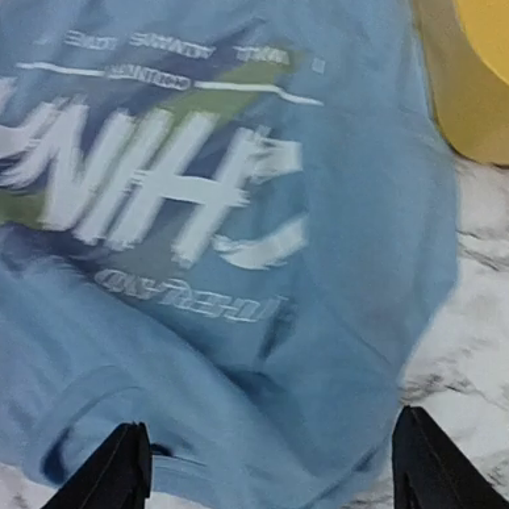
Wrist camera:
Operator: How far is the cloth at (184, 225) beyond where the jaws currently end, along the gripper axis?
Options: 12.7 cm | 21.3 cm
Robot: 21.3 cm
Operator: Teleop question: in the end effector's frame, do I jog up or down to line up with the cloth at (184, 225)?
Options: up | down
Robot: down
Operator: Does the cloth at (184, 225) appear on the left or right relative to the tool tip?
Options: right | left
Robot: left
